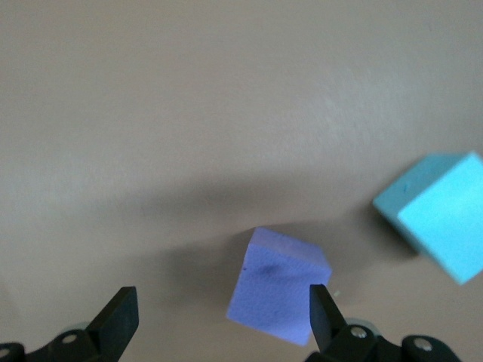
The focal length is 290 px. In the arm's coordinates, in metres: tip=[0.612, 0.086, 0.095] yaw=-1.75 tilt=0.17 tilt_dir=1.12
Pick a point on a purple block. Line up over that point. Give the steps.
Purple block: pixel (278, 286)
Where the gripper would land: (248, 240)
Offset right in the image ~ 0.029 m
Offset up in the image ~ -0.015 m
Image right, in the arm's axes = (cos(yaw), sin(yaw)) = (cos(-1.75), sin(-1.75)) = (-0.178, -0.984)
Image up, in the arm's axes = (-sin(yaw), cos(yaw)) = (0.984, -0.178)
Move = offset right * image right + offset up * image up = 0.029 * (-0.178, -0.984) + (-0.015) * (0.984, -0.178) = (-0.020, -0.026) m
Target = tip + move = (0.612, 0.086) + (-0.020, -0.026) = (0.592, 0.060) m
Length of the move = sqrt((-0.020)**2 + (-0.026)**2) = 0.033 m
Lined up to begin with (within 0.02 m)? 0.033 >= 0.02, so no
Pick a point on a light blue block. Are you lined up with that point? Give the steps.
Light blue block: pixel (441, 215)
Where the gripper would land: (248, 240)
Offset right in the image ~ 0.133 m
Offset up in the image ~ 0.035 m
Image right, in the arm's axes = (cos(yaw), sin(yaw)) = (cos(-1.75), sin(-1.75)) = (-0.178, -0.984)
Image up, in the arm's axes = (-sin(yaw), cos(yaw)) = (0.984, -0.178)
Move = offset right * image right + offset up * image up = 0.133 * (-0.178, -0.984) + 0.035 * (0.984, -0.178) = (0.011, -0.137) m
Target = tip + move = (0.612, 0.086) + (0.011, -0.137) = (0.623, -0.051) m
Length of the move = sqrt(0.011**2 + (-0.137)**2) = 0.137 m
Lined up (within 0.02 m)? 0.137 >= 0.02, so no
